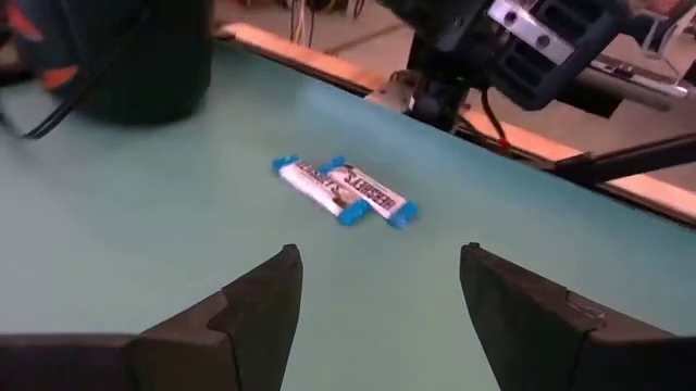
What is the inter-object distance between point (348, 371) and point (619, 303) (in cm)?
21.9

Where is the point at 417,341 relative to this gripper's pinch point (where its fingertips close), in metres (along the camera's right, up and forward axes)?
(0.029, -0.066, 0.101)

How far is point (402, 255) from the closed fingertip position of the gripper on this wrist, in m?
0.156

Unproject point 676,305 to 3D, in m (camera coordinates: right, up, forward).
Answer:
(0.253, -0.083, 0.271)

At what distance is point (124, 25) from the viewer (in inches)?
10.50

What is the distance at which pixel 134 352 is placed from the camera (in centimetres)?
3.6

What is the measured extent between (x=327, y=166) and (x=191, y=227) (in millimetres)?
127

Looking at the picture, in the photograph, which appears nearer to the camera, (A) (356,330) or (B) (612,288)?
(A) (356,330)

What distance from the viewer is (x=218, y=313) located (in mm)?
65

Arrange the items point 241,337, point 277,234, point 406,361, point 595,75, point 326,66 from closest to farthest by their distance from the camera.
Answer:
point 241,337 < point 406,361 < point 277,234 < point 326,66 < point 595,75

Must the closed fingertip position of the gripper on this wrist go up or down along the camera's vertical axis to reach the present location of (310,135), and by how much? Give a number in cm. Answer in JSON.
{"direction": "up", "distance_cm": 8.5}

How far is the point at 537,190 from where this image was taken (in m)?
0.358

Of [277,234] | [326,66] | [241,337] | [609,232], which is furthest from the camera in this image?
[326,66]

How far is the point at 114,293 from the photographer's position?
0.651 feet

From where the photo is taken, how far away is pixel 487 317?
8.9 cm

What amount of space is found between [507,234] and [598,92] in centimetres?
56.2

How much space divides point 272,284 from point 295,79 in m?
0.416

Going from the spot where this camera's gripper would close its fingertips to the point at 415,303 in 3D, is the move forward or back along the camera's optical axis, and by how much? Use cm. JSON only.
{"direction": "forward", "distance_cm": 12.2}

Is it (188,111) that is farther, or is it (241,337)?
(188,111)

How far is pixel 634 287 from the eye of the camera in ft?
0.913

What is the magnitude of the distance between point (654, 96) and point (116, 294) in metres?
0.847

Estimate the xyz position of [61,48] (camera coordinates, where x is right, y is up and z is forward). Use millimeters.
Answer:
(-226, 118, 271)

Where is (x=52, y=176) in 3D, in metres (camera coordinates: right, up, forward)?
(-0.220, 0.017, 0.257)

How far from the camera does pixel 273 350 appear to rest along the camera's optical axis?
7.9 centimetres

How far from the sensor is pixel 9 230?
216 mm

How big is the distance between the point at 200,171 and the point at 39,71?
0.161 metres
